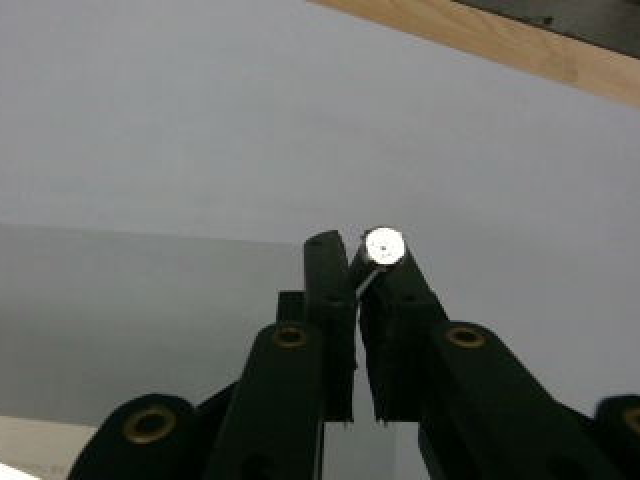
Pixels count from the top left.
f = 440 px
Say the depth of the sheet at (91,291). (Unit: centimeters) No need to be exact. Write numbers in words.

Eighteen centimetres

Of pixel (291,25) and pixel (319,165), which lies nearer to the camera?

Pixel (319,165)

Estimate the distance that separates pixel (451,451) and the sheet at (91,291). (Unit: centimeters) No need to be exact. Write numbers in words.

Sixteen centimetres

From the camera, how far is pixel (451,451) (centimeters)? No need to be exact. Write numbers in words.

Seven centimetres

whats closer to the camera pixel (243,123) or pixel (75,309)

Pixel (75,309)

Estimate how far pixel (319,165) lies from pixel (325,221) in the physical scene. (Unit: centimeters) No need to be exact. Write numbers in words.

Three centimetres

Where along the depth axis is pixel (129,325), counting from the camera (centimeters)? No need to be exact. Write numbers in words.

Seventeen centimetres

In three-dimensional space, how far apart are pixel (243,123) and pixel (129,325) (centimeters)? No need to be exact. Write numbers in words.

Eleven centimetres

